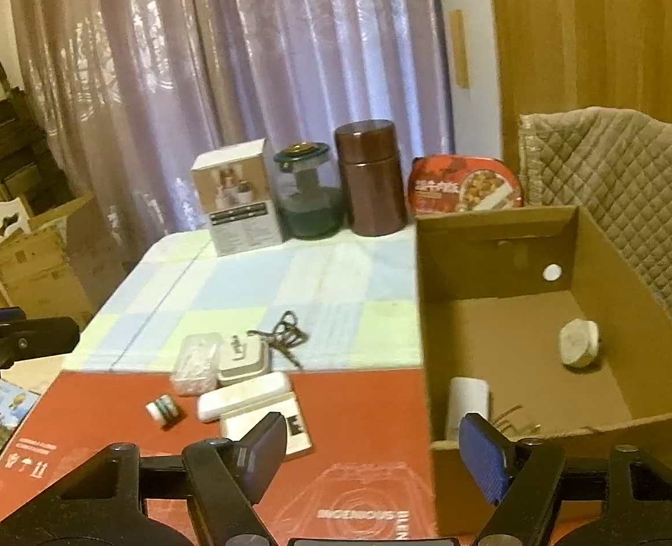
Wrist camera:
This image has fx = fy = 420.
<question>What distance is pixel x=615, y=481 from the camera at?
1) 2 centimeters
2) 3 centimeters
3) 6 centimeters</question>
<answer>3</answer>
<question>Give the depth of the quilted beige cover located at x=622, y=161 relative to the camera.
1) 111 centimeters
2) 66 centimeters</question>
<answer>2</answer>
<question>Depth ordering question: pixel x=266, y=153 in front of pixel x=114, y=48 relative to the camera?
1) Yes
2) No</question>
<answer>1</answer>
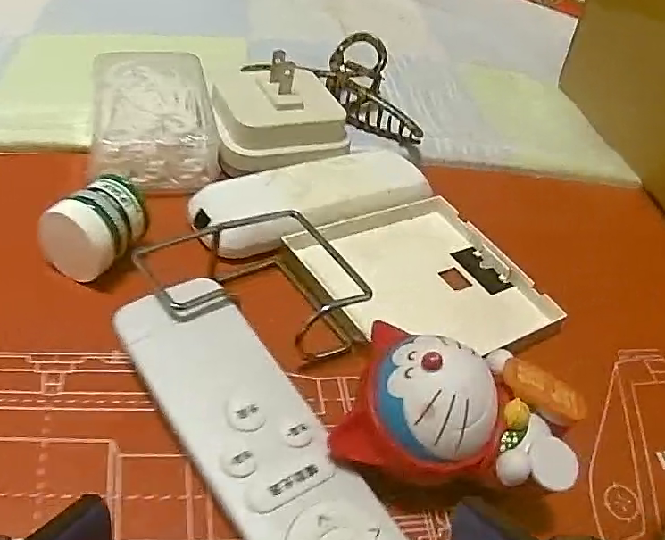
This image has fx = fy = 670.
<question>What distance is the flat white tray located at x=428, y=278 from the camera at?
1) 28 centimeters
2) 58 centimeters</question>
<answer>1</answer>
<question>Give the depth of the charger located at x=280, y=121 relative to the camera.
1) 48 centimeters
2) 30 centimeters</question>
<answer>2</answer>
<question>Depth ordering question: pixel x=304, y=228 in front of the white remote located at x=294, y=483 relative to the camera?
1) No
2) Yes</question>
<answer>1</answer>
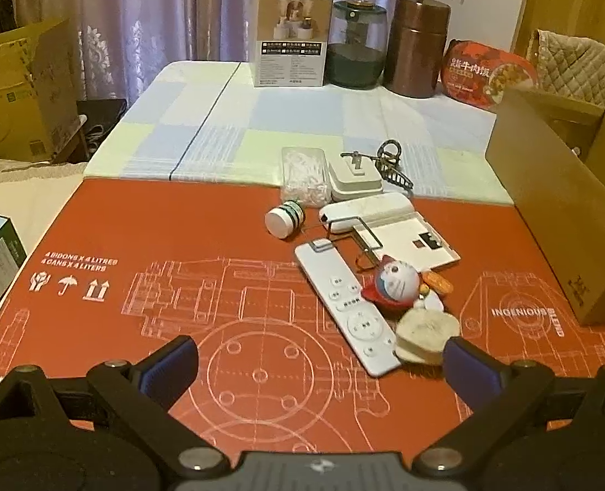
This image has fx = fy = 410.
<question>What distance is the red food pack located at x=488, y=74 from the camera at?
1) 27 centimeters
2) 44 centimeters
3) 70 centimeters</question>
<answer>3</answer>
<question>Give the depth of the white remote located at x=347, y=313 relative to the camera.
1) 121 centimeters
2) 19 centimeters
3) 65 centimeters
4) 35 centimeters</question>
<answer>4</answer>
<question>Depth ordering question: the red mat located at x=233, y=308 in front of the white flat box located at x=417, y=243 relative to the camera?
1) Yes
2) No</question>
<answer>1</answer>
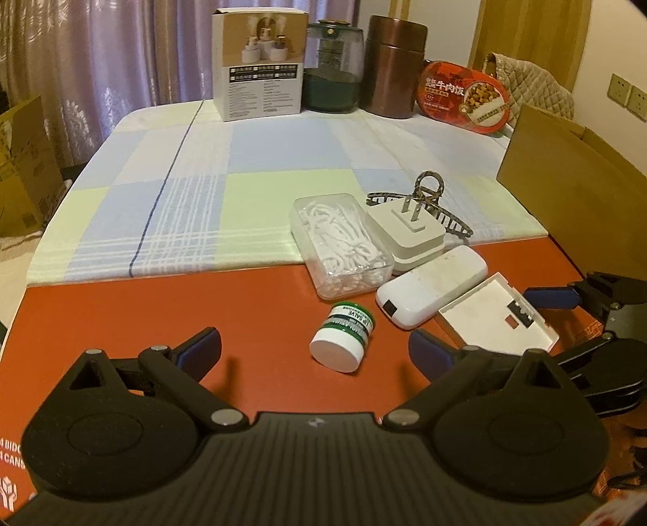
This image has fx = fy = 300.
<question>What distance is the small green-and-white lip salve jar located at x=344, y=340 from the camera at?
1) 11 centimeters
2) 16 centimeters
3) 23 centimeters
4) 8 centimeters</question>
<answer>2</answer>
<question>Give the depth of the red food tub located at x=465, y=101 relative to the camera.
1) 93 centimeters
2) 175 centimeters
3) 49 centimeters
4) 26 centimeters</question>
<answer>3</answer>
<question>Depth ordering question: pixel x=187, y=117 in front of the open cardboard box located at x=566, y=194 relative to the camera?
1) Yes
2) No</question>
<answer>2</answer>
